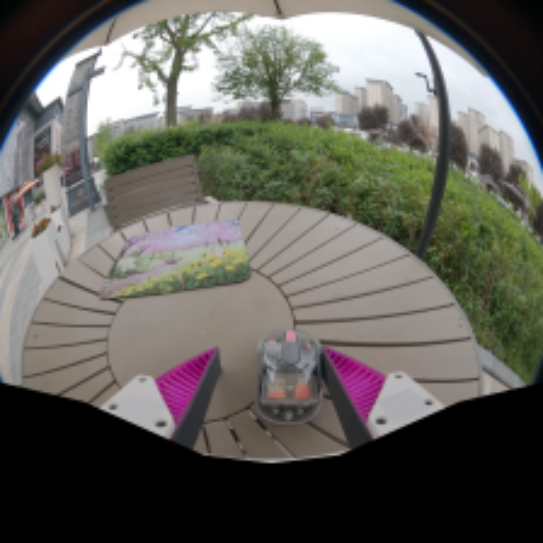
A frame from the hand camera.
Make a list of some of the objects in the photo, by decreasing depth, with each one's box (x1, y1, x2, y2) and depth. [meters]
- brown slatted chair: [104, 155, 206, 230], 0.911 m
- floral landscape placemat: [99, 221, 252, 298], 0.361 m

